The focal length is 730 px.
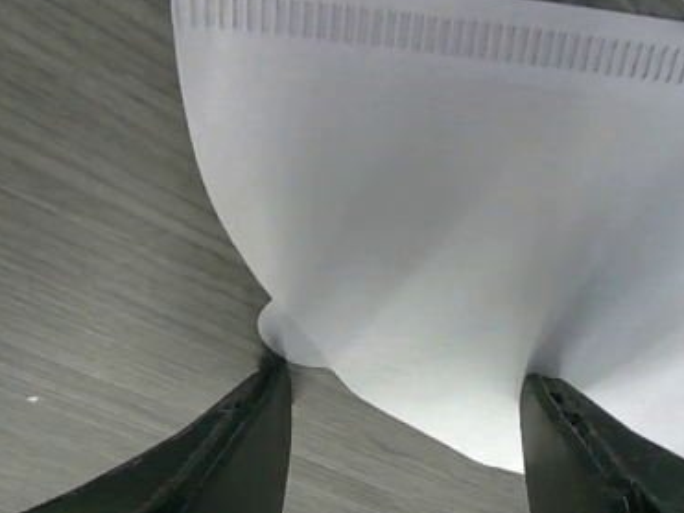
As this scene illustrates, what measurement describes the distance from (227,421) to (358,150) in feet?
0.152

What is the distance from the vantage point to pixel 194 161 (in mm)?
117

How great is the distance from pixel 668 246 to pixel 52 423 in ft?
0.436

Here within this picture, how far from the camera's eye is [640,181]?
4.43 inches

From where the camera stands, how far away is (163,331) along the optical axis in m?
0.142

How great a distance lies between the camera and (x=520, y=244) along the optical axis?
12.2cm

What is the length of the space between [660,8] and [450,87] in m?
0.030

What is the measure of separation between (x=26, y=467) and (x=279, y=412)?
0.076 m

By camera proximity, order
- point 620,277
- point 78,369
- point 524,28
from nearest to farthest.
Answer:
point 524,28
point 620,277
point 78,369

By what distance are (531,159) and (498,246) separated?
0.058 feet

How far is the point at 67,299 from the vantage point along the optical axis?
139 mm

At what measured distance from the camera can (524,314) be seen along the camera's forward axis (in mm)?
133

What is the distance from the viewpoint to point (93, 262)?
0.132 meters

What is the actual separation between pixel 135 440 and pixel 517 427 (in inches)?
3.37

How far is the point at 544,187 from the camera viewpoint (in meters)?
0.115

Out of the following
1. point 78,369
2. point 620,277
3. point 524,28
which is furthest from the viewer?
point 78,369

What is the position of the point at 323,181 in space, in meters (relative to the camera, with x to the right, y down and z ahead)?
(-0.003, -0.012, 0.117)

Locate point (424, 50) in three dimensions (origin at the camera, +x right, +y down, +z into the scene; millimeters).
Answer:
(12, -28, 102)

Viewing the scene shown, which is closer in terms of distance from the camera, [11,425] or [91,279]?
[91,279]

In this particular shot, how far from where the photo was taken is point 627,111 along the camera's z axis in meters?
0.105

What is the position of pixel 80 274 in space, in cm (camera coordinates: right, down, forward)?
(-4.6, 0.3, 13.4)

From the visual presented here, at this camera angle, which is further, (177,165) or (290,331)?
(290,331)

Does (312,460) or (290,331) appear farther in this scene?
(312,460)
